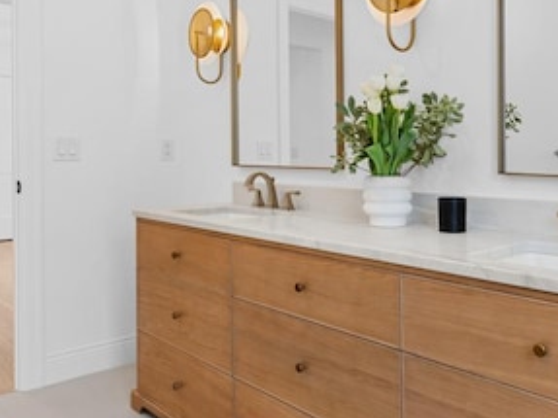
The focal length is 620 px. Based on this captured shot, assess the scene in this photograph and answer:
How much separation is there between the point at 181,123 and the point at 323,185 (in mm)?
1210

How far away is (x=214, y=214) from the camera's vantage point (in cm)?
273

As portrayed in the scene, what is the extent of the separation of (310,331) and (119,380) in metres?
1.74

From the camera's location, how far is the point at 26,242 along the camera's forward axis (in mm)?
3145

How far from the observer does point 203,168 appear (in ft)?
10.9

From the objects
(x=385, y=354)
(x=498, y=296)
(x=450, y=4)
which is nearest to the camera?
(x=498, y=296)

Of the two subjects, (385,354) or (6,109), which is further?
(6,109)

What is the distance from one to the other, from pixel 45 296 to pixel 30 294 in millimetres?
66

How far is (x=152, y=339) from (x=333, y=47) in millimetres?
1394

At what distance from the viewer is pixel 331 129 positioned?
97.9 inches

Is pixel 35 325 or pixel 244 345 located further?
pixel 35 325

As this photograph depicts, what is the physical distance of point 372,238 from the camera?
1.75m

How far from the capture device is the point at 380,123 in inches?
79.0

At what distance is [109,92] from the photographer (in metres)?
3.29

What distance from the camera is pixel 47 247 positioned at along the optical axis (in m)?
3.17

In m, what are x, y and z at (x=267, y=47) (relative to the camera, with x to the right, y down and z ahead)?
(-0.05, -0.74, 2.79)

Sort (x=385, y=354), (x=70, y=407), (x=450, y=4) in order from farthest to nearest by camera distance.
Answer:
(x=70, y=407) → (x=450, y=4) → (x=385, y=354)

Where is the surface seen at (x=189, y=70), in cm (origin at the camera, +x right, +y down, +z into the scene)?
(-46, -74, 334)

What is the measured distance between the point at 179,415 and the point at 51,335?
1.00 metres

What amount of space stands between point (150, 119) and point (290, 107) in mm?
1051

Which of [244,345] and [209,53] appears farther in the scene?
[209,53]

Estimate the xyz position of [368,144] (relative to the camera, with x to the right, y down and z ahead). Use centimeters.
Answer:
(31, -22, 208)

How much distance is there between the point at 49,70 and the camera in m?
3.09
